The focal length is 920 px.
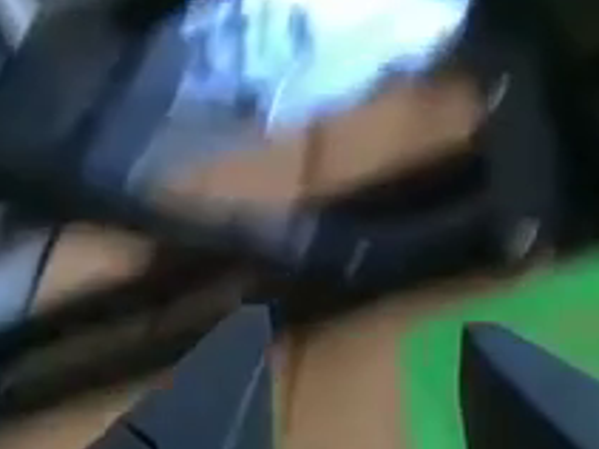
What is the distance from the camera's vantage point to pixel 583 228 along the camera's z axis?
36.1 centimetres

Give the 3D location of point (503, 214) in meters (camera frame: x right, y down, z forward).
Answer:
(0.084, -0.004, 0.376)

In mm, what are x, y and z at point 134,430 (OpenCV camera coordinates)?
(-13, 16, 74)

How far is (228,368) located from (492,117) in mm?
351

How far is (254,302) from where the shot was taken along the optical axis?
44.0cm

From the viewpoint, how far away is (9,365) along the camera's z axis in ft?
1.616

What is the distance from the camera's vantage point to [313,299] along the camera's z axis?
419 mm

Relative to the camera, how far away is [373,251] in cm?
40.3

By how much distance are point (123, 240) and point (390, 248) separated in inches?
4.57

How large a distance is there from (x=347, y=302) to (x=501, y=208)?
0.083 metres

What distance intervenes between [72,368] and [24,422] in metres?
0.043

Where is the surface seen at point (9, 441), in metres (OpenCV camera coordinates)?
(-0.148, 0.111, 0.475)

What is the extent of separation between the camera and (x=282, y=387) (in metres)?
0.407

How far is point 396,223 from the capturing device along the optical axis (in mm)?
420

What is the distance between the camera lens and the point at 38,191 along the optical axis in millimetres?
383

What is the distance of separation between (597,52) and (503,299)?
9.9 centimetres

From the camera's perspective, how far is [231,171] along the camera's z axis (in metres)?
0.574

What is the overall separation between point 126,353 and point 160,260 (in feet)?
0.219
